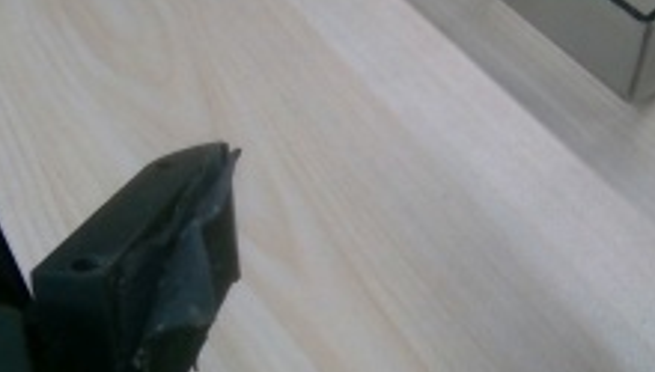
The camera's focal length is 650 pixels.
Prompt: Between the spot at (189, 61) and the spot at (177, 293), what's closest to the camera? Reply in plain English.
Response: The spot at (177, 293) is in front.

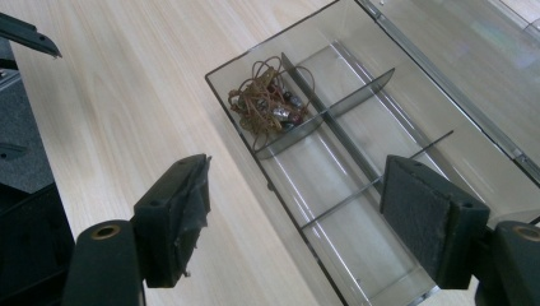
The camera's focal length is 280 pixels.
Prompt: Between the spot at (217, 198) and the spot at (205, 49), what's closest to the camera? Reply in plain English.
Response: The spot at (217, 198) is in front.

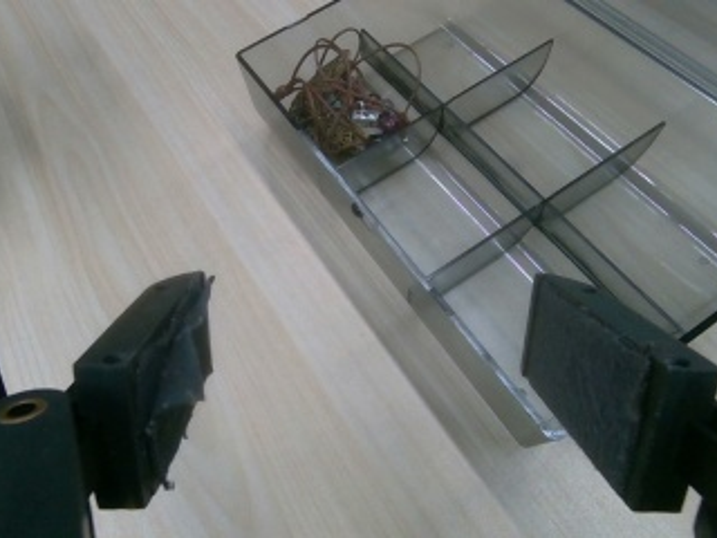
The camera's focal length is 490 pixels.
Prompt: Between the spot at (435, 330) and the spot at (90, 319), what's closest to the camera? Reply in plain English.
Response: The spot at (435, 330) is in front.

